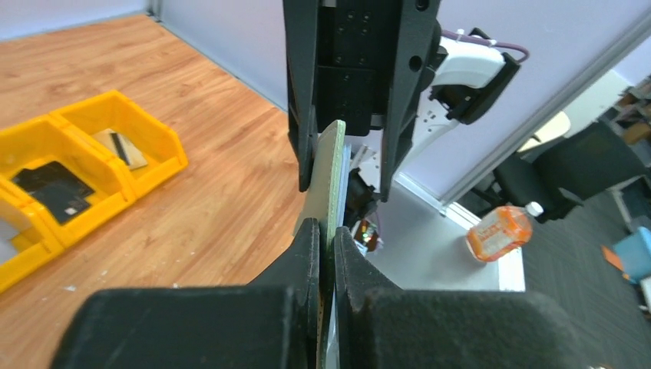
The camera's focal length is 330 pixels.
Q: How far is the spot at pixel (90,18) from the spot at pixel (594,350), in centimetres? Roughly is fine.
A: ~313 cm.
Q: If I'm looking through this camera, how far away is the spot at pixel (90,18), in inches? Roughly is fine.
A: ~31 in.
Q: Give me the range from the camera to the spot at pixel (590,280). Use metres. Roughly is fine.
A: ~2.75 m.
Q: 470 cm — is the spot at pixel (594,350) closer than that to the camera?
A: Yes.
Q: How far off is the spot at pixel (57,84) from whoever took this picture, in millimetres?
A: ~641 mm.
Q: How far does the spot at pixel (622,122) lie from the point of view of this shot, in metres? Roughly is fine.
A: ~4.84 m.
